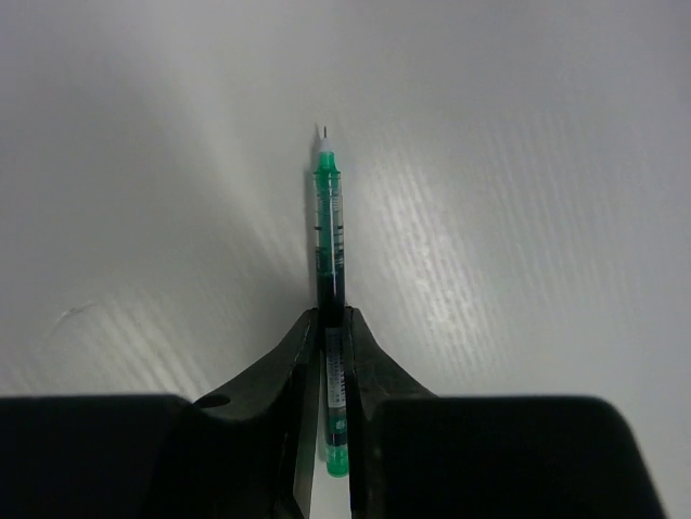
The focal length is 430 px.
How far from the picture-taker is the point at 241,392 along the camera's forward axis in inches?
3.06

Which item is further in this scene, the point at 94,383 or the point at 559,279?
the point at 559,279

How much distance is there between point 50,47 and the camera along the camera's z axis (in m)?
0.121

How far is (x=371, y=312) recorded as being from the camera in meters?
0.154

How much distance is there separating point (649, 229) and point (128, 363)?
0.201m

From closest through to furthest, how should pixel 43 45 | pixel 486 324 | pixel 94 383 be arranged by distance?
pixel 43 45 → pixel 94 383 → pixel 486 324

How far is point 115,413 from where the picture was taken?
33 mm

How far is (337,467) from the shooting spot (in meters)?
0.162

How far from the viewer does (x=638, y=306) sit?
0.175 metres

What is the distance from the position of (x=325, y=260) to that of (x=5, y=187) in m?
0.098

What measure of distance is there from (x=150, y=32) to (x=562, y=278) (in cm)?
16.5

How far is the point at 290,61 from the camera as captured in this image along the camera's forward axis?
13.3 centimetres

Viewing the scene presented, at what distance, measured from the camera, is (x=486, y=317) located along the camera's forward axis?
163 mm

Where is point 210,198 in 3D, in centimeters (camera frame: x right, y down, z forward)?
(-4.3, -1.9, 13.7)

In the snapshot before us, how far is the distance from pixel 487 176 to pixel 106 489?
0.147 meters

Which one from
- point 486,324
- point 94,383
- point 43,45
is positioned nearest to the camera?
point 43,45

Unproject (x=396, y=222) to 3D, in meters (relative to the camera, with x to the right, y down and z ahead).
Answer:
(0.018, -0.013, 0.149)

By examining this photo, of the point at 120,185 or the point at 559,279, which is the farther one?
the point at 559,279

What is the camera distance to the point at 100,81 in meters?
0.125

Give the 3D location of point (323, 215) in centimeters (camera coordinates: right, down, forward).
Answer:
(-0.7, -1.4, 14.0)

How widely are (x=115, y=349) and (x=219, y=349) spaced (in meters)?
0.033

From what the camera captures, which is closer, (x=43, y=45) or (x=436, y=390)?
(x=43, y=45)

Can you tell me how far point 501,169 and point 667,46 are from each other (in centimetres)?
7.7
